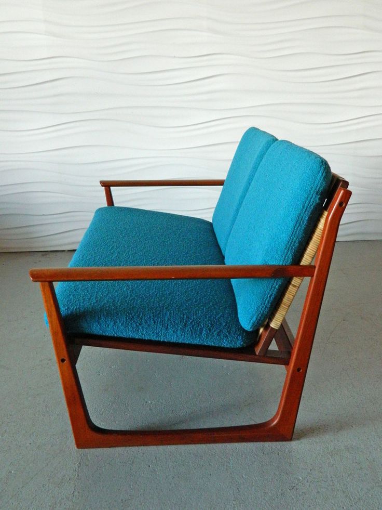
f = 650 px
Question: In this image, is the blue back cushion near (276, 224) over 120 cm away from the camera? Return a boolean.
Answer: true

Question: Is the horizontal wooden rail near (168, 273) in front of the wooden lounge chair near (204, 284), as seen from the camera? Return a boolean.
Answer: true

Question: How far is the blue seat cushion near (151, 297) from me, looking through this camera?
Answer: 169.8 cm

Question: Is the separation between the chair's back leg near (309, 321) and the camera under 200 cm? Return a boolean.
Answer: true

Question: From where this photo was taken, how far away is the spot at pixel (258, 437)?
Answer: 177.1 cm

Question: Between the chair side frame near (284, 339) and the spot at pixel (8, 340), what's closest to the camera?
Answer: the chair side frame near (284, 339)

